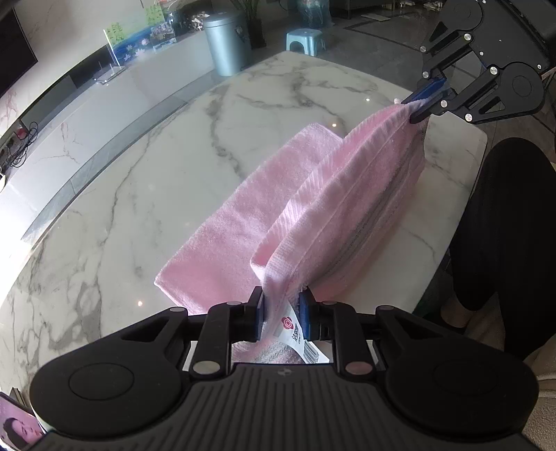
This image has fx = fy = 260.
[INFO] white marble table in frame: yes
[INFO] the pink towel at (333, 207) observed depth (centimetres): 16
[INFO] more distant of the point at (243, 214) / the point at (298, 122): point at (298, 122)
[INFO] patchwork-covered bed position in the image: not in frame
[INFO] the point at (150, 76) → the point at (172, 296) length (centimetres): 142
